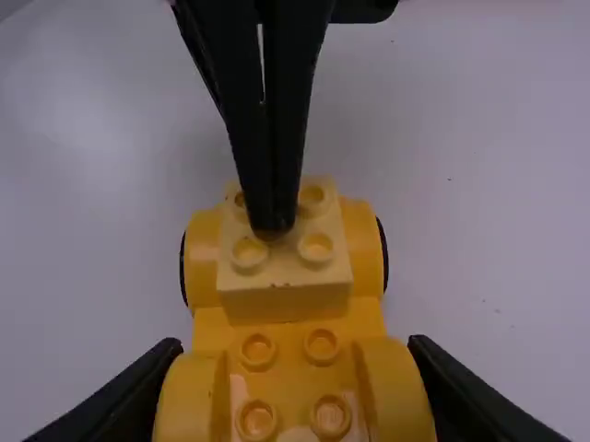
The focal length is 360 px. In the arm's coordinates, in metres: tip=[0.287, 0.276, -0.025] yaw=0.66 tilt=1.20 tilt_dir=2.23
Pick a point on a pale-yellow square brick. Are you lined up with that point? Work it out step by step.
Pale-yellow square brick: at (284, 278)
Where the gripper would land, going straight down: (298, 357)
Error right in the picture ~ -0.003 m
Error up in the picture ~ 0.011 m
Picture right, in the arm's axes = (cos(yaw), sin(yaw)) = (cos(0.66), sin(0.66)) = (0.790, 0.613)
Picture up, in the arm's axes = (-sin(yaw), cos(yaw)) = (-0.613, 0.790)
Move = error right * picture right + error up * picture up = -0.003 * (0.790, 0.613) + 0.011 * (-0.613, 0.790) = (-0.009, 0.007) m
Goal = tip + move = (0.287, 0.276) + (-0.009, 0.007) = (0.278, 0.283) m
Length of the move = sqrt((-0.009)**2 + 0.007**2) = 0.011 m
Lined up (within 0.02 m)? 0.011 < 0.02, so yes
